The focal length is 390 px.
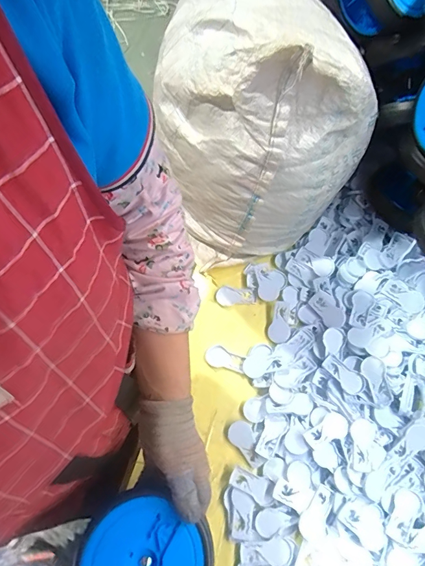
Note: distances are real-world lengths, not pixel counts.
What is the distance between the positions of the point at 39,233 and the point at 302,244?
19.35 inches

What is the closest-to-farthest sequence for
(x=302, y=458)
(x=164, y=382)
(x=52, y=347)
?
1. (x=52, y=347)
2. (x=164, y=382)
3. (x=302, y=458)

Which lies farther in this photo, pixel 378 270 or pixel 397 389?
pixel 378 270

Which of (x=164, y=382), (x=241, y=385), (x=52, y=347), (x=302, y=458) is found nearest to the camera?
(x=52, y=347)

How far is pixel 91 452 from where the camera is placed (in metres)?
0.40

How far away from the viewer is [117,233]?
29.2 centimetres

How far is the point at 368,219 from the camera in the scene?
635 millimetres

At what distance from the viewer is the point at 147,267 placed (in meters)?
0.40

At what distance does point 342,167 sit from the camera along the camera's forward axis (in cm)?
52.7

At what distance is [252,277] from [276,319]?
82 millimetres

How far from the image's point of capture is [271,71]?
1.308ft

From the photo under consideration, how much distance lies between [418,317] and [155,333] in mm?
396

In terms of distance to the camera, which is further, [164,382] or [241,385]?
[241,385]

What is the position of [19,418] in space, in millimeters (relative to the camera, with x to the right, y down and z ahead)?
(-127, 90, 258)

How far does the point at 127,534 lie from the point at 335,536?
261 mm

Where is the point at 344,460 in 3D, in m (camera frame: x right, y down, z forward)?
(0.174, 0.235, 0.490)

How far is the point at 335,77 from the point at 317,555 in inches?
21.65

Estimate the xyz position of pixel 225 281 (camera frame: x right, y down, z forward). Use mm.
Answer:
(23, -3, 632)

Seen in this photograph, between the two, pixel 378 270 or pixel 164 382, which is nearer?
pixel 164 382

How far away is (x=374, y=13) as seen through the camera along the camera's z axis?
52.7 cm

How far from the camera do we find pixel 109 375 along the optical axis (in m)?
0.33

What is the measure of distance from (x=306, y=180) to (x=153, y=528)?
434 millimetres

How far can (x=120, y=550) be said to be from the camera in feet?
1.24
